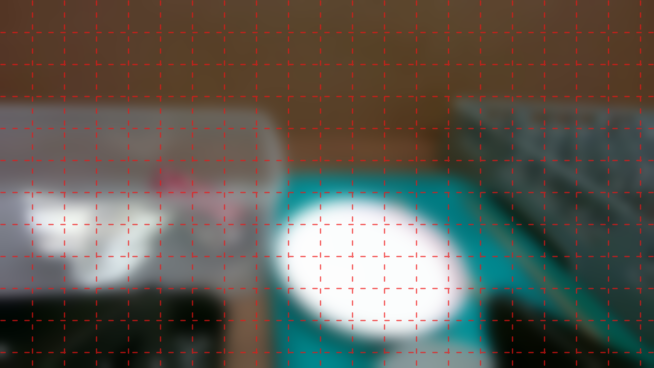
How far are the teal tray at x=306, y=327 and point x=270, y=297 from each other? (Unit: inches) approximately 1.7 inches
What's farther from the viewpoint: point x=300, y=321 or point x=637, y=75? point x=637, y=75
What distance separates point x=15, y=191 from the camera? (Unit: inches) approximately 14.5 inches
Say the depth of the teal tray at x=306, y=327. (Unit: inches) approximately 10.7 inches
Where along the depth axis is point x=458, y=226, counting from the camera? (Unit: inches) approximately 16.4 inches
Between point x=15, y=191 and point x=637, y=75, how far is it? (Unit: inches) approximately 42.6 inches
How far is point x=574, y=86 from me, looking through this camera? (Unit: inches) approximately 26.8 inches
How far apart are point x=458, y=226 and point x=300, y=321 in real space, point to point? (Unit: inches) approximately 9.5 inches
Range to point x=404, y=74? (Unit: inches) approximately 23.7 inches
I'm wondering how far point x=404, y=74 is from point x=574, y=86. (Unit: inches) approximately 15.1 inches
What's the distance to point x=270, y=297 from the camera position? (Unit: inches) approximately 11.6 inches
